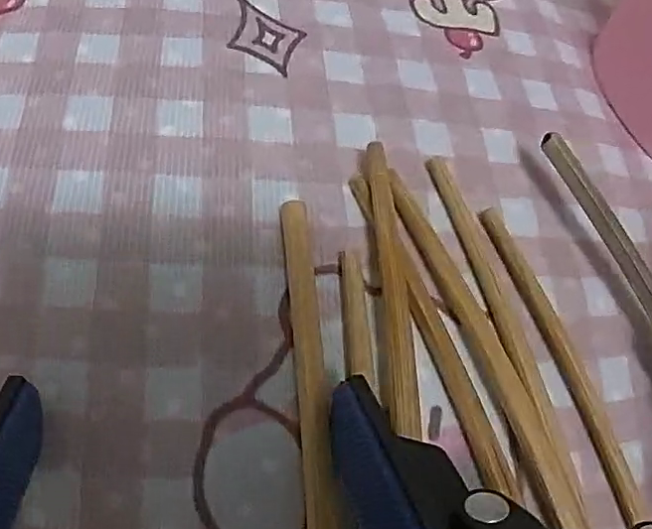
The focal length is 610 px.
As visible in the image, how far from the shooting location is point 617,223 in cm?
16.9

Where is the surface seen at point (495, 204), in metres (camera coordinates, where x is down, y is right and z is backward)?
(-0.016, 0.049, -0.171)

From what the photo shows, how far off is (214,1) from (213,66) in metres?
0.029

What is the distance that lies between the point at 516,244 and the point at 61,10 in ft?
0.489

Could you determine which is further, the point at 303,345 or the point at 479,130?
the point at 479,130

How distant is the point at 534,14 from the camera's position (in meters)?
0.221

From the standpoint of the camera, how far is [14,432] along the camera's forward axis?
0.093 metres

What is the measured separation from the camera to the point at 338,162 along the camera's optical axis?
0.531 feet

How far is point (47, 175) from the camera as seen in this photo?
0.137 m

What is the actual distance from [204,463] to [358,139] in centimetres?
9.5

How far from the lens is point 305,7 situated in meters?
0.186

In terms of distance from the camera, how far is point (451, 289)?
0.492 ft

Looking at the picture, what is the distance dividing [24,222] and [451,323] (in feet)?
0.348

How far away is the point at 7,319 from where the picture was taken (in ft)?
0.392

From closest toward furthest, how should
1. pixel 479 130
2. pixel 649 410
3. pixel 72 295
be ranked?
pixel 72 295 → pixel 649 410 → pixel 479 130

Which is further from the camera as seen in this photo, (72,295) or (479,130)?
(479,130)

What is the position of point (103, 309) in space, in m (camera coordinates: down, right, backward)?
(0.010, -0.048, -0.127)

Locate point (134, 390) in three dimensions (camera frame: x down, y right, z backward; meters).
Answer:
(0.027, -0.039, -0.122)

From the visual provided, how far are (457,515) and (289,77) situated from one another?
129mm

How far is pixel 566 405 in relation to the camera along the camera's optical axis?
0.151 metres

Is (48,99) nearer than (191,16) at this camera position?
Yes

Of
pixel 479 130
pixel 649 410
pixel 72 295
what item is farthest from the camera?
pixel 479 130

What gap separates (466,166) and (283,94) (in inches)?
2.22
